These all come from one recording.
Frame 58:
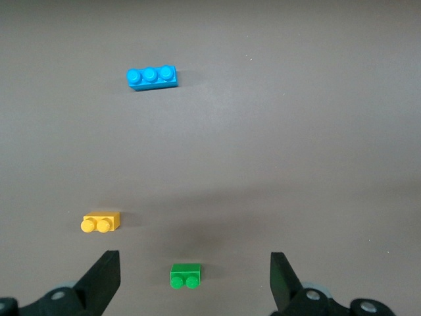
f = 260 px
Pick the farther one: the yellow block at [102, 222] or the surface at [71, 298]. the yellow block at [102, 222]
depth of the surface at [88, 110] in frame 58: approx. 21.2 in
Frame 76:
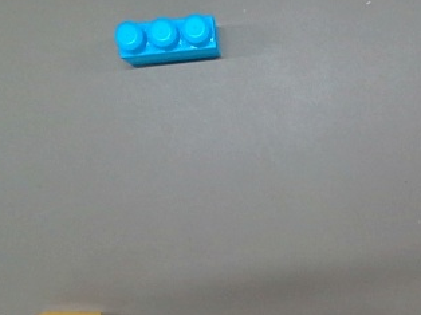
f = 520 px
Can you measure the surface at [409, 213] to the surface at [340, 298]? approx. 4.6 in
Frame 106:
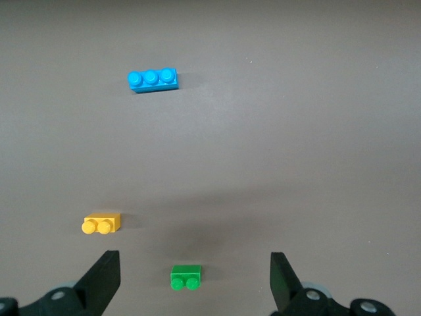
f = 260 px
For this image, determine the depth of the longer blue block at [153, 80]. approx. 19.4 in
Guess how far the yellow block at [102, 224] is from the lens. approx. 20.1 in
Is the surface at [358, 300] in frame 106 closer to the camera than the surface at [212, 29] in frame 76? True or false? true
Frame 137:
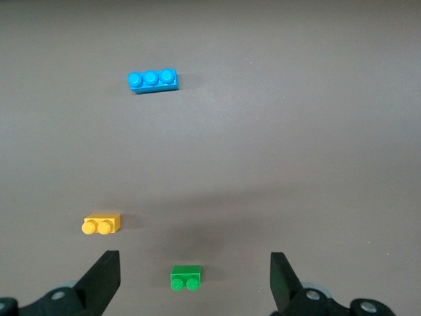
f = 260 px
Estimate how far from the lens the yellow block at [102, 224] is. approx. 20.1 in
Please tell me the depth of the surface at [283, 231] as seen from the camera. approx. 22.6 in
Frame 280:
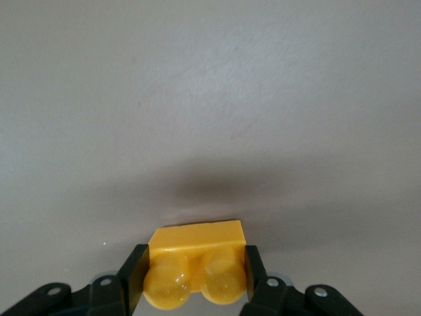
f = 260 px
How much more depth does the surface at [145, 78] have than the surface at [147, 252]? approx. 1.4 in
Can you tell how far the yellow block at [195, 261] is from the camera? approx. 6.0 in
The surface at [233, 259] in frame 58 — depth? approx. 22.6 in
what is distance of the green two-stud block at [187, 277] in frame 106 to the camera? approx. 20.9 in
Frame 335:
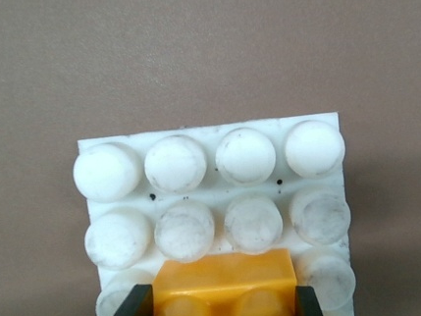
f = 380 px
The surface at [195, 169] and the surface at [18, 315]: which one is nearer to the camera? the surface at [195, 169]
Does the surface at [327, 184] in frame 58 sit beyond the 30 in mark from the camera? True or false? false
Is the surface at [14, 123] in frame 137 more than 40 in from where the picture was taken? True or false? false
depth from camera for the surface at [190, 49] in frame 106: approx. 21.2 in
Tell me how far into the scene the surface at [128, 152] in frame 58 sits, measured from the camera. approx. 21.6 in
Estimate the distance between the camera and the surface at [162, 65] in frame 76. approx. 22.3 in
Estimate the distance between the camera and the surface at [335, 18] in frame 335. approx. 7.2 in
